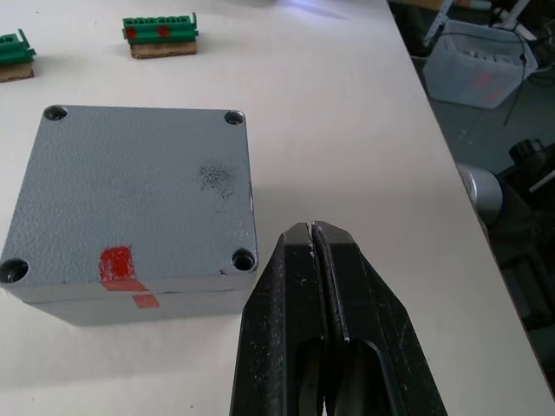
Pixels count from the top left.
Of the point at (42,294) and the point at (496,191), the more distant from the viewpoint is the point at (496,191).
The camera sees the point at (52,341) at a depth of 0.142 meters.
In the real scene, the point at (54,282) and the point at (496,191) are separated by 0.405 meters, point to point.
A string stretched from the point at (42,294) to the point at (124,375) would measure 0.060 meters.
